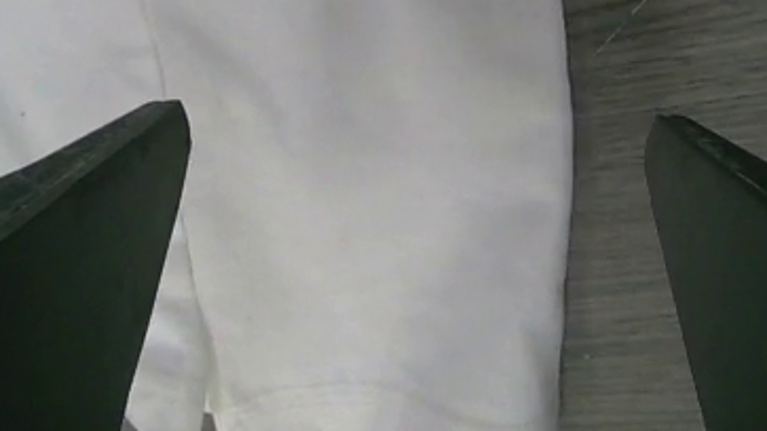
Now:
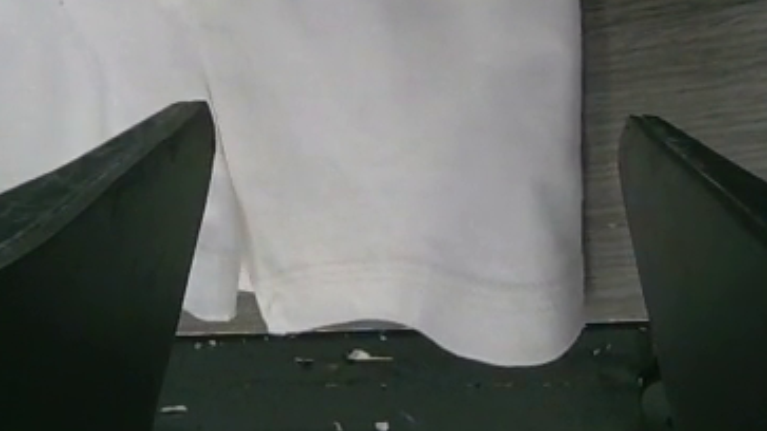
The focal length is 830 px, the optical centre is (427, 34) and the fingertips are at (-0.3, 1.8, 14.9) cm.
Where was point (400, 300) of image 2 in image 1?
[372, 424]
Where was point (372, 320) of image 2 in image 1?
out of view
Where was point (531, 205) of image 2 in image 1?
[517, 346]
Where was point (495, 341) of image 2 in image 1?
out of view
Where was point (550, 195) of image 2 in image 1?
[536, 337]
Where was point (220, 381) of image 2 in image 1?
out of view
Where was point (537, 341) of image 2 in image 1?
out of view
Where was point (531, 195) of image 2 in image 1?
[517, 336]
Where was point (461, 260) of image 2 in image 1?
[441, 395]
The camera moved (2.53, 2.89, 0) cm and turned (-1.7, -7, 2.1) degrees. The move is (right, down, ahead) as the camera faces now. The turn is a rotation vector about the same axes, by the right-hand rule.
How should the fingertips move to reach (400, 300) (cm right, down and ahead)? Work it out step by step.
Match in image 1: (372, 424)
Lens distortion: small
Without the rotation = (372, 424) rotated by (1.7, 7, -2.1) degrees = (487, 394)
Parallax in y = 394 − 300 = 94 px
Pixels from centre = 394 − 34 = 360 px
Depth = (focal length × move down − pixels from centre × move ahead) ÷ parallax = (830 × 2.89 − 360 × 0) ÷ 94 = (2398.7 − 0) ÷ 94 = 2398.7 ÷ 94 = 25.5 cm
Right of the camera = (x − centre x) × depth ÷ focal length = (400 − 427) × 25.5 ÷ 830 = -0.8 cm
Down from the camera = (y − centre y) × depth ÷ focal length = (300 − 34) × 25.5 ÷ 830 = 8.2 cm
From the fingertips = (right, down, depth) − fingertips = (-0.8, 8.2, 25.5) − (-0.3, 1.8, 14.9) = (-0.5, 6.4, 10.6) cm
If I closed now, would that point be between the fingertips? no
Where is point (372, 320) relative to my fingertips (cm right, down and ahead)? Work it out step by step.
Match in image 1: out of view, so can't triangulate
Depth by eye ≈ 24.9 cm
Right of the camera = (x − centre x) × depth ÷ focal length = (372 − 427) × 24.9 ÷ 830 = -1.6 cm
Down from the camera = (y − centre y) × depth ÷ focal length = (320 − 34) × 24.9 ÷ 830 = 8.6 cm
From the fingertips = (right, down, depth) − fingertips = (-1.6, 8.6, 24.9) − (-0.3, 1.8, 14.9) = (-1.3, 6.8, 10.0) cm
If I closed now, would that point be between the fingertips? no
